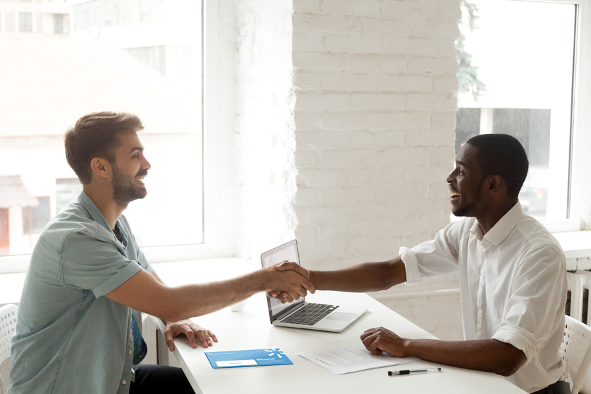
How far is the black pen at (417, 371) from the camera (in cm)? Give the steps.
Opposite edges: (387, 373), (441, 368)
Real size parallel to the image plane ≈ 14.0 cm
Size in pixels = √((441 − 387)² + (373 − 368)²) = 54 px
Focal length ≈ 590 px
Distance from the camera = focal length × real size / size in pixels = 590 × 14.0 / 54 = 153.0 cm
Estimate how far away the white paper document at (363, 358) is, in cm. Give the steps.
Opposite edges: (297, 354), (415, 361)
Real size parallel to the image plane ≈ 32.2 cm
Size in pixels = √((415 − 297)² + (361 − 354)²) = 118 px
Distance from the camera = focal length × real size / size in pixels = 590 × 32.2 / 118 = 161.0 cm
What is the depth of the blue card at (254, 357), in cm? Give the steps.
Opposite edges: (208, 360), (286, 355)
Real size parallel to the image plane ≈ 21.6 cm
Size in pixels = √((286 − 208)² + (360 − 355)²) = 78 px
Distance from the camera = focal length × real size / size in pixels = 590 × 21.6 / 78 = 163.4 cm
